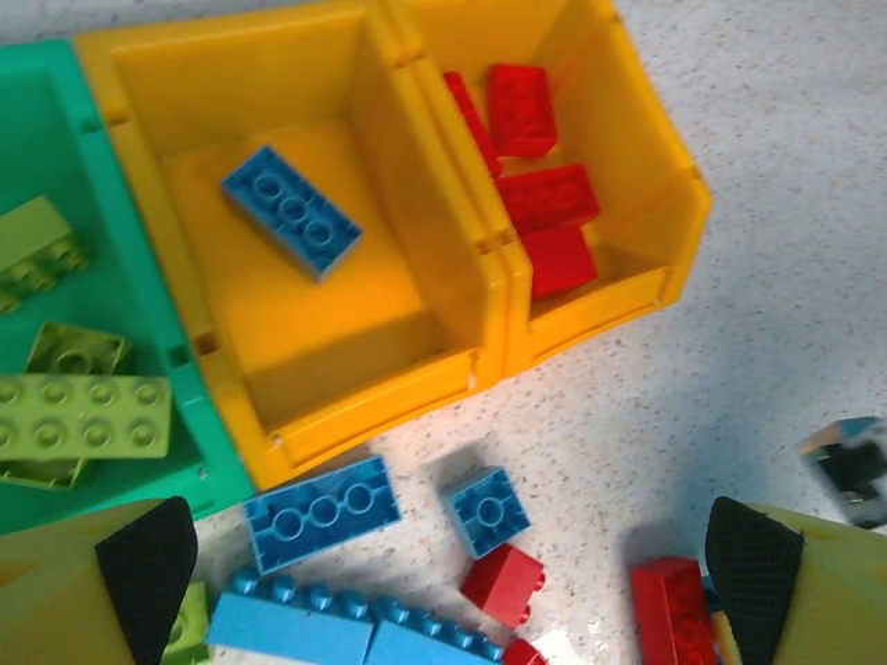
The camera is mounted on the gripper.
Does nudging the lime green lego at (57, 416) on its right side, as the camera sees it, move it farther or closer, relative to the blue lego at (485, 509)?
farther

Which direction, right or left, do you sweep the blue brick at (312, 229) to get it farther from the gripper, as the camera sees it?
left

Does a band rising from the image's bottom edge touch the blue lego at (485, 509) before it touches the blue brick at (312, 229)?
yes

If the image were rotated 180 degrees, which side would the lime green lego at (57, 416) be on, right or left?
right

